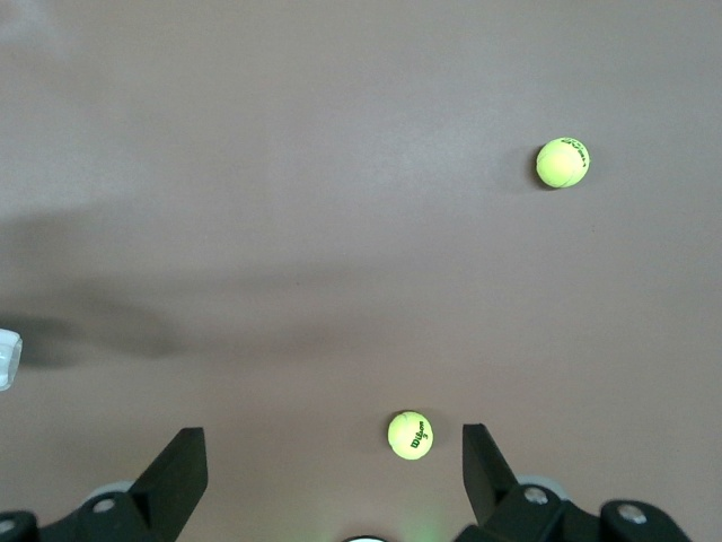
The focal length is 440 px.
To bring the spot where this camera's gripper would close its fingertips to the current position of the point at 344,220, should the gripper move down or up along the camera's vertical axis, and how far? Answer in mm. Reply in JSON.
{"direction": "up", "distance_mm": 137}

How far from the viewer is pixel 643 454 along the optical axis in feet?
2.295

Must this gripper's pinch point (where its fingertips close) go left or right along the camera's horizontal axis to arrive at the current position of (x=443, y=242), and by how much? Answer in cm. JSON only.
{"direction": "right", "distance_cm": 13.0}

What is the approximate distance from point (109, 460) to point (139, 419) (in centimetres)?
9.3

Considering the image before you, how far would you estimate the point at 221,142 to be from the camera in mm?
630

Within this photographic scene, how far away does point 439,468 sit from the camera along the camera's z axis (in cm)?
71.2

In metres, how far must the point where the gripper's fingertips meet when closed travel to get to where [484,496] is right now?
0.059

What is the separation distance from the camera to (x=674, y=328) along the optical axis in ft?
2.176

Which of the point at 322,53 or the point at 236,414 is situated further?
the point at 236,414

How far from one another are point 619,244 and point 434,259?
0.275 m

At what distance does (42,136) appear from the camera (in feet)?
2.076

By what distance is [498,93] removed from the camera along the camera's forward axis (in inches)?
24.08

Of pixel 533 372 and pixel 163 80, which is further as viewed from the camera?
pixel 533 372

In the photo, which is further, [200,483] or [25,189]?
[25,189]

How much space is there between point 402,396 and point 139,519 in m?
0.618

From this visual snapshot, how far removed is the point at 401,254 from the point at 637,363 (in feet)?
1.338

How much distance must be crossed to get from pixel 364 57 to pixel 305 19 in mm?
96

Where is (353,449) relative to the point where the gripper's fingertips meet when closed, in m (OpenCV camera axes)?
(-0.006, 0.229, 0.546)

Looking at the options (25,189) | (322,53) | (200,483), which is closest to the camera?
(200,483)

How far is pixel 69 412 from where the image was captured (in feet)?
2.321

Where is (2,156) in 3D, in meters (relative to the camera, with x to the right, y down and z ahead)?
(-0.533, -0.172, 0.639)

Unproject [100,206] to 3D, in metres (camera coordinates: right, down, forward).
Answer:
(-0.394, -0.100, 0.649)

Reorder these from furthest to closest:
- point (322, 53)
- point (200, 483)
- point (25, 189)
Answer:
point (25, 189)
point (322, 53)
point (200, 483)

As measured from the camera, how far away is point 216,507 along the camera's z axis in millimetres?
732

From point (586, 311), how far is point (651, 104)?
30.8 centimetres

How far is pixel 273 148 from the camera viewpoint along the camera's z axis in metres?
0.631

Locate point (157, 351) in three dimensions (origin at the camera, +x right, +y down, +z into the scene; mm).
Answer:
(-327, 125, 687)
